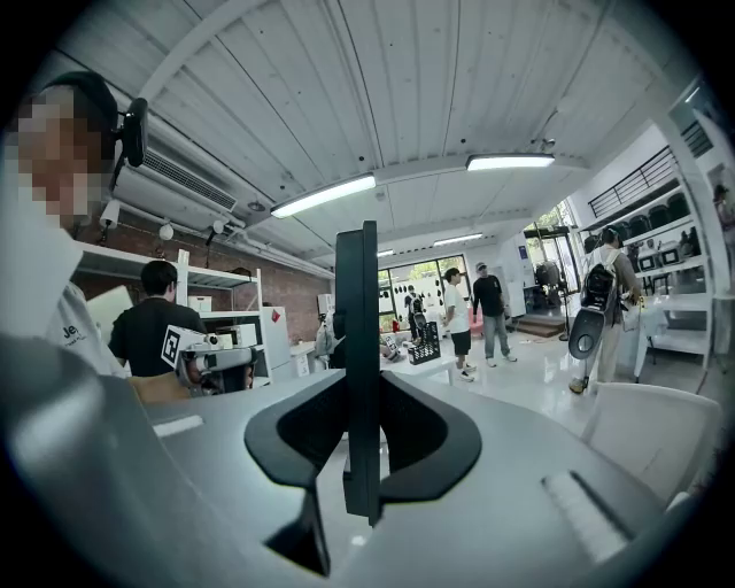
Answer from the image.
- I want to know how far pixel (434, 221) is from the camera. Use m. Roughly is fine.
- 3.5 m
- What's the straight distance from pixel (338, 176) over to pixel (381, 168)? Use m. Roughly is fine.
- 0.5 m
- distance camera pixel (381, 168)
Use m. Roughly is fine.
- 1.8 m
